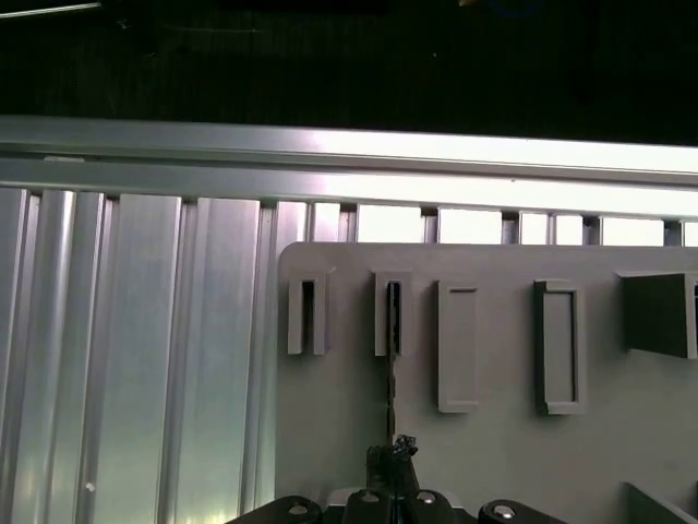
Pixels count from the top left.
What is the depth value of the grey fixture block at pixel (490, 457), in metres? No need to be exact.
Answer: About 0.19 m
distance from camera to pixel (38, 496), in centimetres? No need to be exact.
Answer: About 20 cm
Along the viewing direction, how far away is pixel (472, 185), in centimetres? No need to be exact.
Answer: About 21 cm
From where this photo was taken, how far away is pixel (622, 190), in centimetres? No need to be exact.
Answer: About 21 cm
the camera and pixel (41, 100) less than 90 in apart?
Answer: Yes
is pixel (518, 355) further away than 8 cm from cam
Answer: Yes
